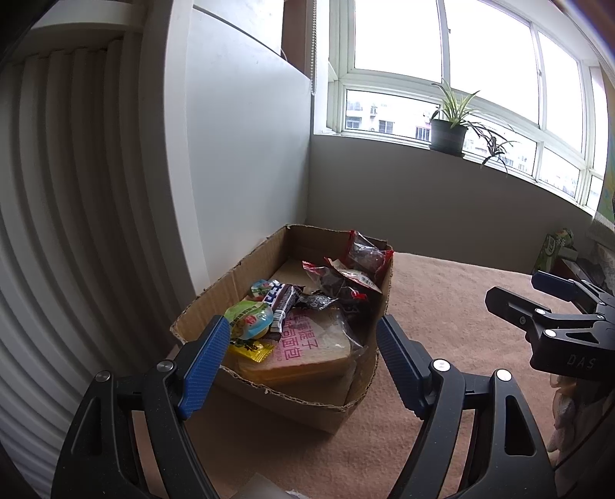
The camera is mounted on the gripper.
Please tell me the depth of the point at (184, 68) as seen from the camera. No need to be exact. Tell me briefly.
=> 16 cm or so.
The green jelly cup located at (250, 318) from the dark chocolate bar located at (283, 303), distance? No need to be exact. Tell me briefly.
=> ~4 cm
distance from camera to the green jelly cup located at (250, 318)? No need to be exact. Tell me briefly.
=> 18 cm from the camera.
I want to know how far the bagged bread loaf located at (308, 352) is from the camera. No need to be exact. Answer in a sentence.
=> The depth is 18 cm.
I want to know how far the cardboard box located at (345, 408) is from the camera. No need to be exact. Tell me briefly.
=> Somewhere near 13 cm.
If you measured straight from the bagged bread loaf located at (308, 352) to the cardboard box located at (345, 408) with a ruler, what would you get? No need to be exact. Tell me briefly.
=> approx 6 cm
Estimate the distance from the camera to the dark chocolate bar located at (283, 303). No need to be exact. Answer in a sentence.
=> Its depth is about 22 cm.
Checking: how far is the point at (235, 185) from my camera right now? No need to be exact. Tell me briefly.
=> 34 cm.
